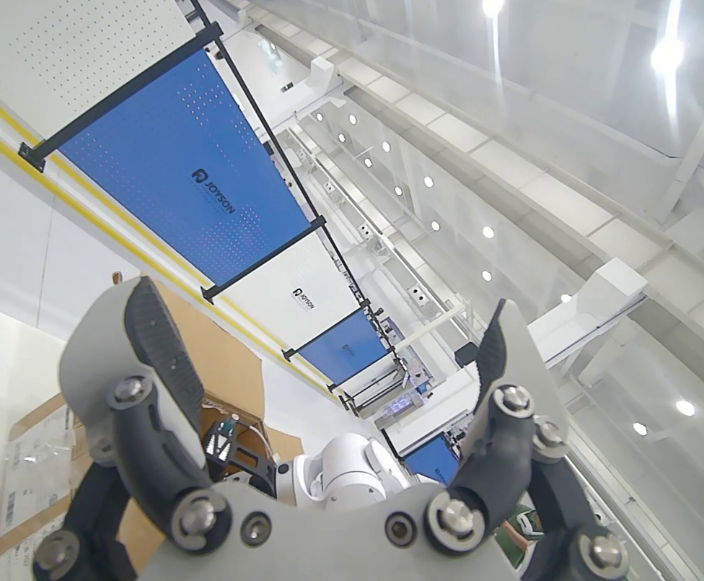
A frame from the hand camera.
Judging by eye, the spot at pixel column 601, row 455 is 6.3 m from the camera.
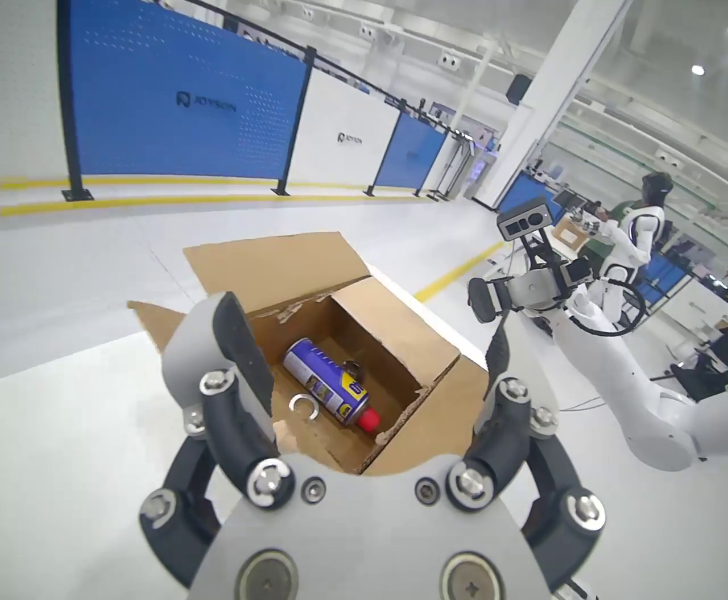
Judging by eye, the spot at pixel column 326, row 23 is 5.0 m from the camera.
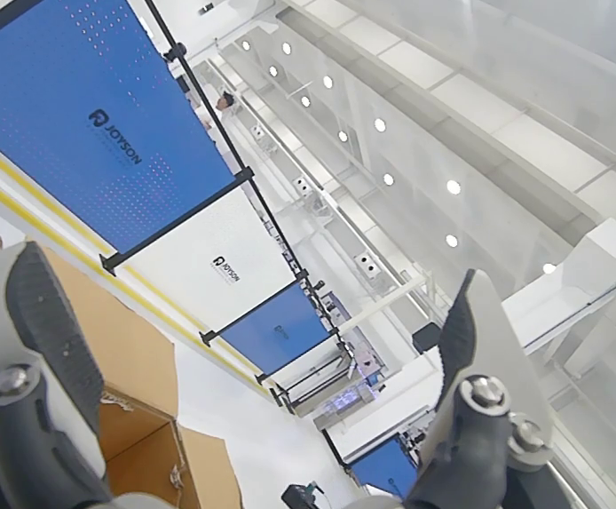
Judging by eye, the spot at pixel column 327, row 66 is 7.3 m from the camera.
